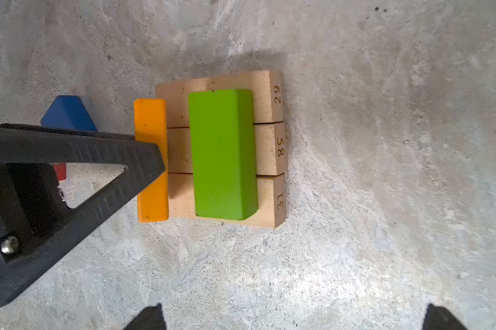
The blue cube near (x=67, y=114) is not as close as the green brick near (x=222, y=155) to which side edge of the photo, right or left?
Options: right | left
right
Which direction, right or left, in the image should the blue cube near (x=67, y=114) be carried to place it onto the orange brick near (x=152, y=119)?
Options: right | left
right
If you stood in front of the camera looking at it, would the orange brick near (x=152, y=119) be on your left?
Options: no | yes
no
